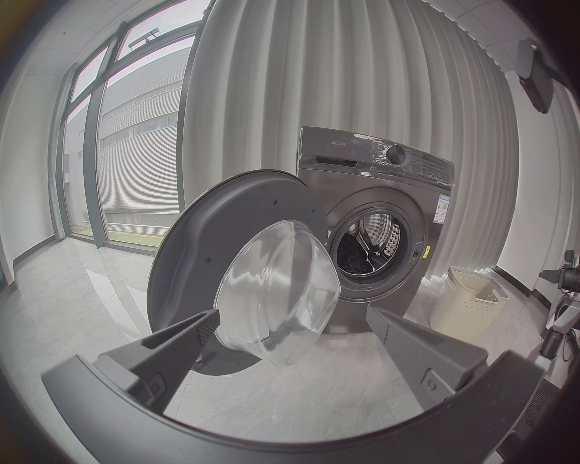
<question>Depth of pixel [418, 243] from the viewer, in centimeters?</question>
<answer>48.9 cm</answer>
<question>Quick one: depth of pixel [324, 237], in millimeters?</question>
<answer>429 mm</answer>
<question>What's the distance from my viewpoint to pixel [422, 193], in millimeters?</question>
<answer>421 mm</answer>
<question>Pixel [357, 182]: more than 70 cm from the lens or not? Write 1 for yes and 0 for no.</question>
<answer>0</answer>
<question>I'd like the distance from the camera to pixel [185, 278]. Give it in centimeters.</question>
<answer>15.4 cm</answer>
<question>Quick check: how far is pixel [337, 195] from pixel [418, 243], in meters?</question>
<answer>0.378 m</answer>
